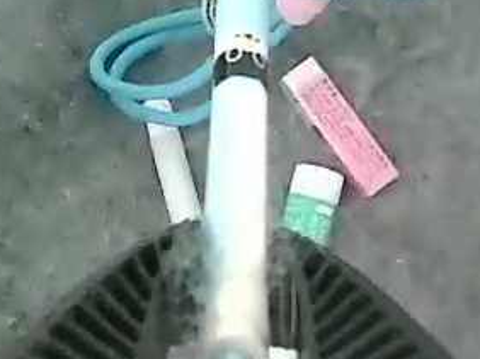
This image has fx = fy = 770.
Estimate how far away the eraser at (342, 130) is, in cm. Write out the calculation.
True size ≈ 6.0 cm
Endpoints: (295, 68), (384, 186)
Apparent size = √((384 − 295)² + (186 − 68)²) = 148 px
Distance = focal length × true size / apparent size = 770 × 6.0 / 148 = 31.2 cm
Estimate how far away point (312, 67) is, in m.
0.31
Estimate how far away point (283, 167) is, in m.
0.31
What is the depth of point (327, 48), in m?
0.32
